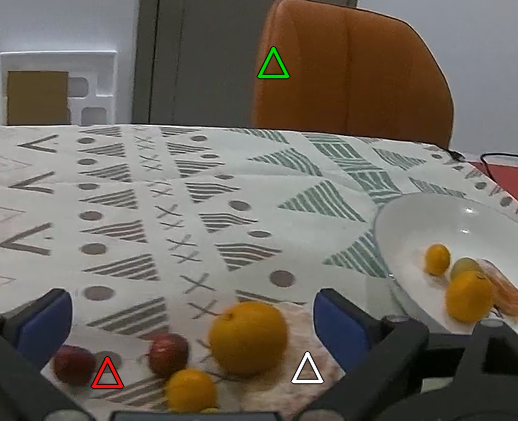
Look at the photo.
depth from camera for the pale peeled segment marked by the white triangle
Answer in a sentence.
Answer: I'd say 22.2 centimeters.
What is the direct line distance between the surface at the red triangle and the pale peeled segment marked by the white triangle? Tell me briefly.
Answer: 10.6 centimeters or so.
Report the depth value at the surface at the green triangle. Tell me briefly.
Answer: Maybe 68.0 centimeters.
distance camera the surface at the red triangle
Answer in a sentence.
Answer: The surface at the red triangle sits about 21.0 centimeters away.
